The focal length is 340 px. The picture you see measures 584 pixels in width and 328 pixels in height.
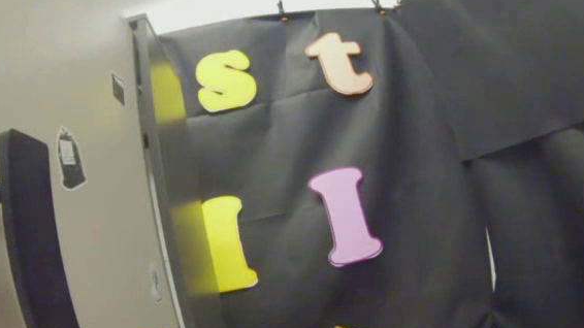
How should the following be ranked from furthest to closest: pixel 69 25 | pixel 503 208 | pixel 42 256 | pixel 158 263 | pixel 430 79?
pixel 430 79
pixel 503 208
pixel 158 263
pixel 69 25
pixel 42 256

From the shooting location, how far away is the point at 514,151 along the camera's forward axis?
754 millimetres

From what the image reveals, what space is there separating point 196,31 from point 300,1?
1.491 ft

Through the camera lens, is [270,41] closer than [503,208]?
No

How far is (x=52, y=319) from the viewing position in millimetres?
86

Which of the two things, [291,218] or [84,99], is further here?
[291,218]

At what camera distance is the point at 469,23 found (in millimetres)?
808

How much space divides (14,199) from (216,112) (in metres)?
0.974

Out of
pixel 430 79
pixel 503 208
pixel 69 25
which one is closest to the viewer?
pixel 69 25

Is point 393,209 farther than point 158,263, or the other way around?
point 393,209

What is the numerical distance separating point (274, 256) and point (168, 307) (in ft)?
1.901

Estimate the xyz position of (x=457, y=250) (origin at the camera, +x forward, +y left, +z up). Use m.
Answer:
(0.912, -0.527, -0.279)

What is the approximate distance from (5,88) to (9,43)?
39mm

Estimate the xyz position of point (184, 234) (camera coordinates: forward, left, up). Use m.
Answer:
(0.440, 0.152, -0.113)

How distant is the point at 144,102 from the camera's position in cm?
43.1

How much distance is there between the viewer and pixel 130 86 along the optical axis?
1.359ft

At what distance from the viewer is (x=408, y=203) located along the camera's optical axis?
959 millimetres

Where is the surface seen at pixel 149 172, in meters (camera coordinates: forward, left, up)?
(0.409, 0.188, -0.010)

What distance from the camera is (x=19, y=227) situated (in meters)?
0.085

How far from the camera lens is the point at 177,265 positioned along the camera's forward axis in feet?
1.234

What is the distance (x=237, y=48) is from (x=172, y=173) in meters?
0.823

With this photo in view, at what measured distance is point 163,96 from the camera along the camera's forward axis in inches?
20.19

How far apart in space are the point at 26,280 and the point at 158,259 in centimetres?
30.1
